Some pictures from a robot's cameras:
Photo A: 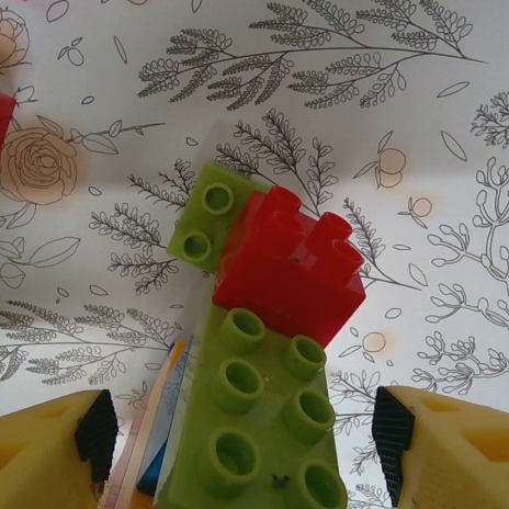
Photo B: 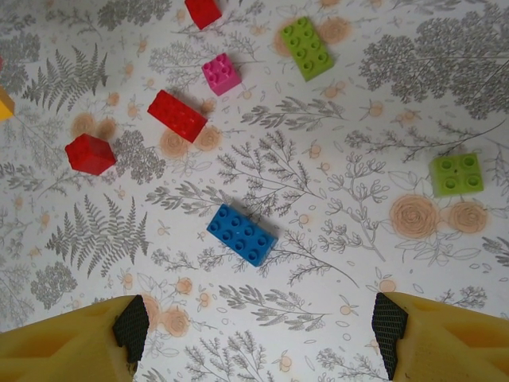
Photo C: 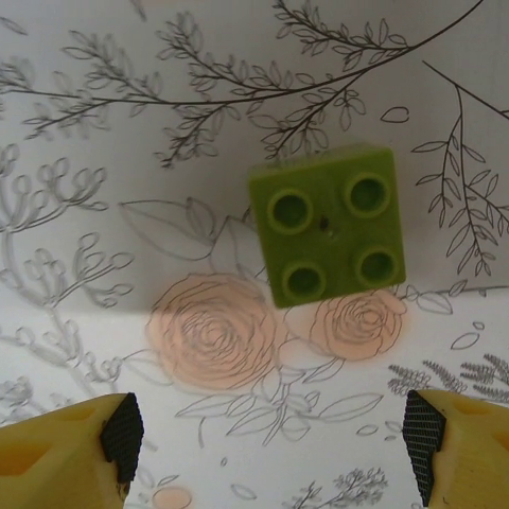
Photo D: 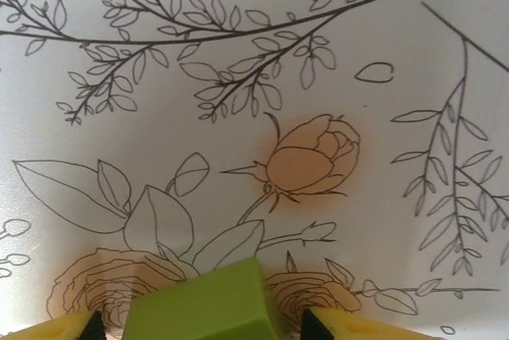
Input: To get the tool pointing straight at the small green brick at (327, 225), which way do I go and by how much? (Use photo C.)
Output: 1.2 centimetres right, 4.0 centimetres up
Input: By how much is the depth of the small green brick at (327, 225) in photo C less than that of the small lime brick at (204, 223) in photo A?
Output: 4.3 centimetres
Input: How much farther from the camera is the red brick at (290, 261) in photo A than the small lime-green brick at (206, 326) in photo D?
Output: 2.0 centimetres
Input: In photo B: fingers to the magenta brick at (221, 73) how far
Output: 28.9 centimetres
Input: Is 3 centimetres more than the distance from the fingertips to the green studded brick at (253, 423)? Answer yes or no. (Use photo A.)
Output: yes
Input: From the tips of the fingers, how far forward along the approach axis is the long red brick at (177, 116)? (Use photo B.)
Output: 27.4 centimetres
